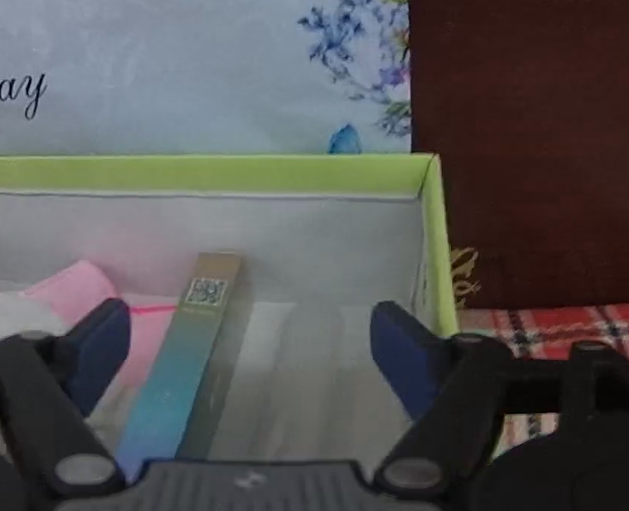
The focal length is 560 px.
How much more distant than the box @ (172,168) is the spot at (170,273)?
39 mm
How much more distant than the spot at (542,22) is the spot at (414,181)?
32 mm
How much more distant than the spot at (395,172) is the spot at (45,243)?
45 mm
